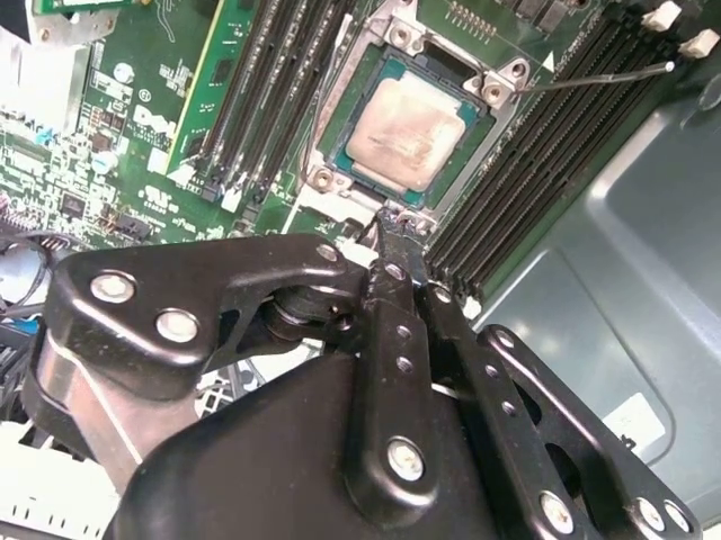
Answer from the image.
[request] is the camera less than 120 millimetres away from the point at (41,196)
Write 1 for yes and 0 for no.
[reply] 0
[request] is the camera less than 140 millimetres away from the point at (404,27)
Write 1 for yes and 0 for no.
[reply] 0
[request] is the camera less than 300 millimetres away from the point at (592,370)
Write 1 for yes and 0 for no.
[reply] 1
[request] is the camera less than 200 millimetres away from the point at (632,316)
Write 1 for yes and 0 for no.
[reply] 1
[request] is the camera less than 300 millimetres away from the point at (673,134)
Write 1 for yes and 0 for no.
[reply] 1
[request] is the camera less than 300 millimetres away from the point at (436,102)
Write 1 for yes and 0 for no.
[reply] 1
